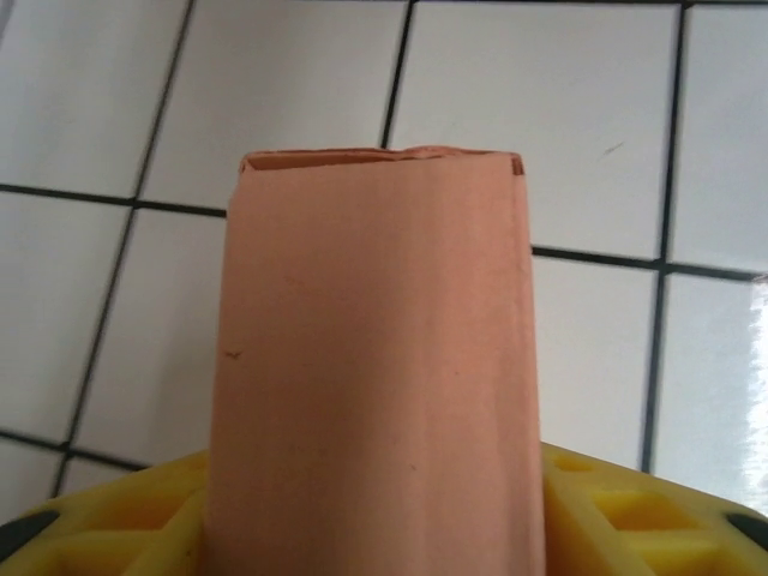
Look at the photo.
I need to know whether the paper box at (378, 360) is less than 0.015 m from the hand's fingertips. Nope.
